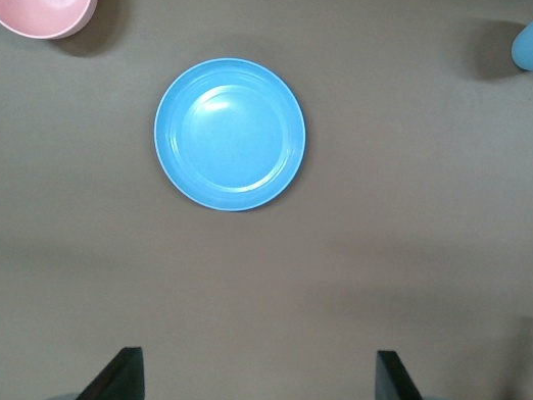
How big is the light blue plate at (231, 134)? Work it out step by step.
Physical size: about 20.2 cm
Edge pixels: (229, 58), (229, 211)
Size in the image = 211 - 58 = 153 px
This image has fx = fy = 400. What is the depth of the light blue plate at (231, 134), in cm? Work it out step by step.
Depth = focal length * physical size / size in the image = 400 * 20.2 / 153 = 52.8 cm
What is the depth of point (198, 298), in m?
0.588
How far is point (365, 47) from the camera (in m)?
0.525
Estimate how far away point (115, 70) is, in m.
0.524
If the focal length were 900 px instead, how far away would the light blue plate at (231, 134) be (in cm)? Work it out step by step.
Depth = focal length * physical size / size in the image = 900 * 20.2 / 153 = 118.8 cm
